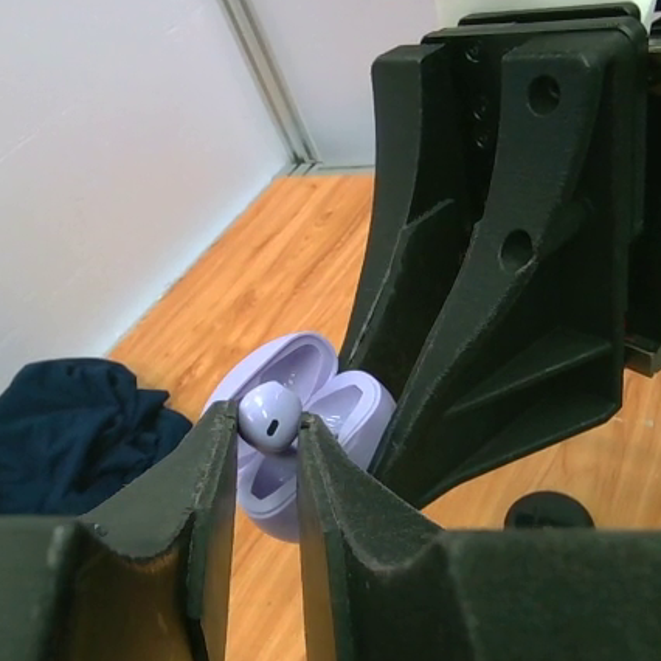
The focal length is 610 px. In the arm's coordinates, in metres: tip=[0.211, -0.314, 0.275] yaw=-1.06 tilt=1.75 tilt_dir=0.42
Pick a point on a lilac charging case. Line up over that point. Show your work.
Lilac charging case: at (351, 402)
Going straight down, the gripper lands at: (267, 420)
Offset right in the picture ≈ 0.018 m
Offset up in the picture ≈ 0.012 m
Picture right, in the arm's axes = (cos(yaw), sin(yaw)) = (cos(-1.06), sin(-1.06)) = (0.489, -0.872)
Picture up, in the arm's axes = (-sin(yaw), cos(yaw)) = (0.872, 0.489)
Move = offset right × picture right + offset up × picture up = 0.018 × (0.489, -0.872) + 0.012 × (0.872, 0.489) = (0.019, -0.010) m
Target = tip + move = (0.211, -0.314) + (0.019, -0.010) = (0.230, -0.324) m
Length of the move = √(0.019² + (-0.010)²) = 0.021 m
Lined up to begin with (within 0.02 m)? 0.021 ≥ 0.02, so no
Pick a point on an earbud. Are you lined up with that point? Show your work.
Earbud: at (269, 418)
Going straight down, the gripper lands at: (267, 420)
Offset right in the picture ≈ 0.004 m
Offset up in the picture ≈ -0.008 m
Picture right, in the arm's axes = (cos(yaw), sin(yaw)) = (cos(-1.06), sin(-1.06)) = (0.489, -0.872)
Picture up, in the arm's axes = (-sin(yaw), cos(yaw)) = (0.872, 0.489)
Move = offset right × picture right + offset up × picture up = 0.004 × (0.489, -0.872) + (-0.008) × (0.872, 0.489) = (-0.005, -0.007) m
Target = tip + move = (0.211, -0.314) + (-0.005, -0.007) = (0.206, -0.321) m
Length of the move = √((-0.005)² + (-0.007)²) = 0.009 m
Lined up (within 0.02 m)? 0.009 < 0.02, so yes
